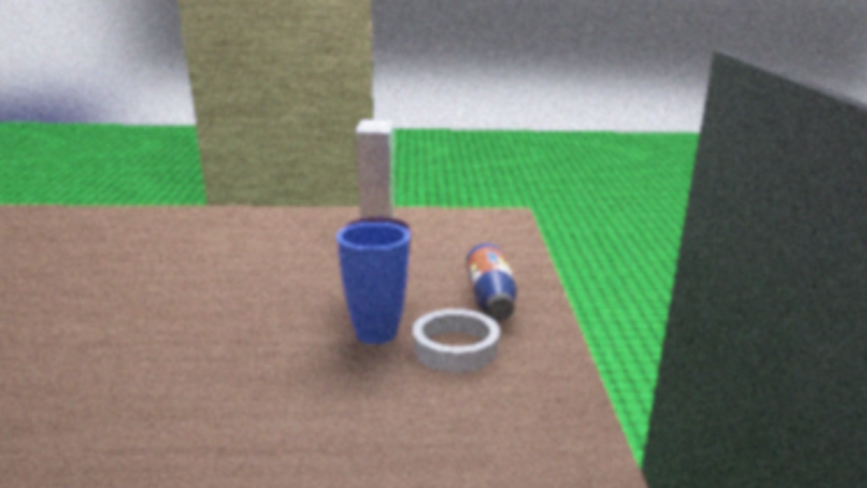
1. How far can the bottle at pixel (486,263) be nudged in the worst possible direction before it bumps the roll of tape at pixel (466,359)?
roughly 1.2 centimeters
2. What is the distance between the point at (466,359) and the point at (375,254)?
roughly 14.2 centimeters
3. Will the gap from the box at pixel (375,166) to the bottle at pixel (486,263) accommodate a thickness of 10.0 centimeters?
yes
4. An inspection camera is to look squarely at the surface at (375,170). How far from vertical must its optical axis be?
roughly 90 degrees
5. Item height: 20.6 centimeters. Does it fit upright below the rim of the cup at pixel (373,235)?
no
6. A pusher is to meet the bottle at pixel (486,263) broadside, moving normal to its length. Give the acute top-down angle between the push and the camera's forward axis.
roughly 86 degrees
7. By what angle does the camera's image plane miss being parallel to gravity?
roughly 22 degrees
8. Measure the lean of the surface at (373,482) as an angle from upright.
roughly 90 degrees
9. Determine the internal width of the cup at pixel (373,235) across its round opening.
roughly 6.7 centimeters
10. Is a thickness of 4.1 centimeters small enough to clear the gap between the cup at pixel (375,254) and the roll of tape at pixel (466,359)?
no
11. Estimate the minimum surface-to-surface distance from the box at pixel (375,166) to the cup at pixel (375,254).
roughly 27.8 centimeters
